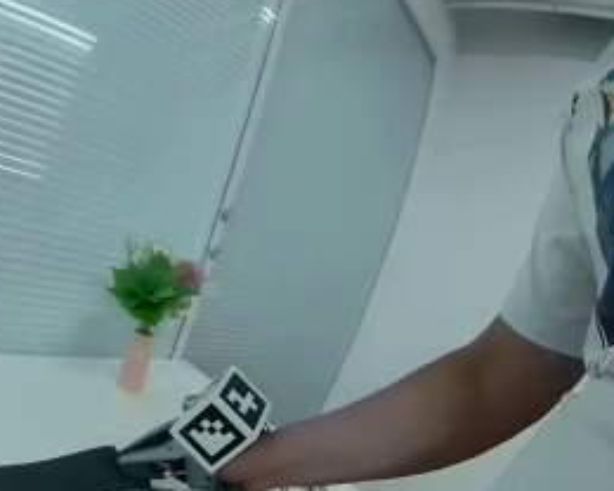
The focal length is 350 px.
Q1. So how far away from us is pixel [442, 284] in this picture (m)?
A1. Around 1.995 m.

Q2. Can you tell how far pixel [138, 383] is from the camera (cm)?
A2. Around 66.5 cm.

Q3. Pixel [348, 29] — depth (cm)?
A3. Around 138.6 cm.

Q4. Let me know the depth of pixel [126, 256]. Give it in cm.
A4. Around 78.3 cm.

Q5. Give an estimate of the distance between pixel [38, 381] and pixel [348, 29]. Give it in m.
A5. Around 1.560 m.

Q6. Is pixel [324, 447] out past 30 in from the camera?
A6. No.

